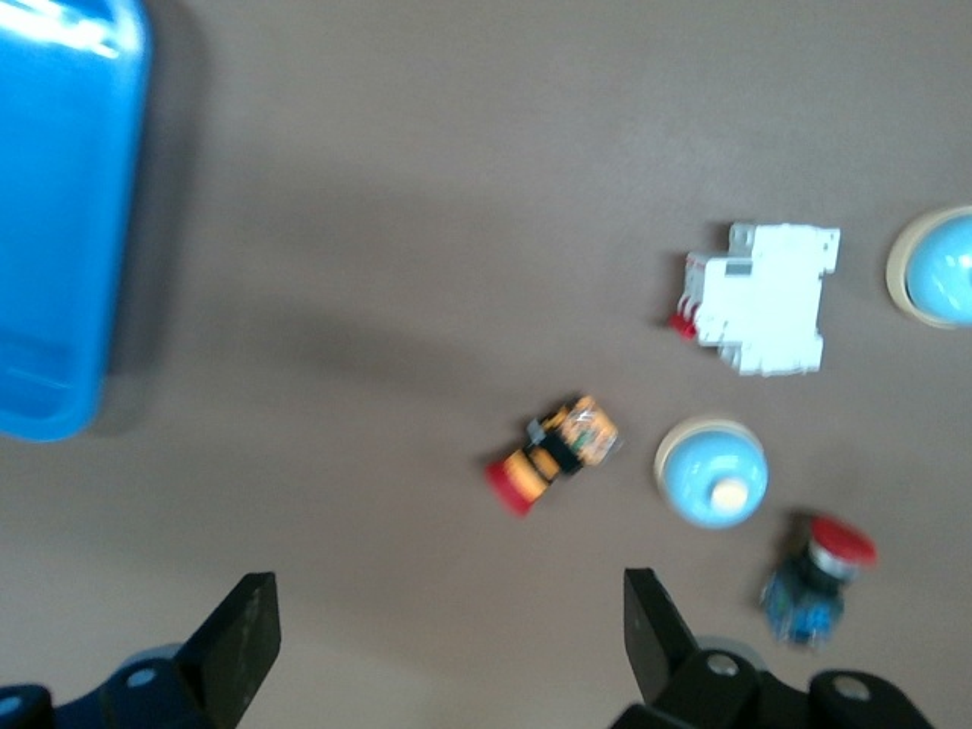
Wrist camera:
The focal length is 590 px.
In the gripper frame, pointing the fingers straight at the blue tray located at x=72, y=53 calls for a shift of 20.8 cm to the left and 20.7 cm up.
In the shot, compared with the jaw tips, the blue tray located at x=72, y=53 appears higher.
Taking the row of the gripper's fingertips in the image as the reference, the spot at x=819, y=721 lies below it.
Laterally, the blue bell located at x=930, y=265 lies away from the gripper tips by 24.4 cm to the right.
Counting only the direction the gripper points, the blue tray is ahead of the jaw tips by 17.1 cm.
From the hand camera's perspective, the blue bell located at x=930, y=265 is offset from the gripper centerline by 9.6 cm up.
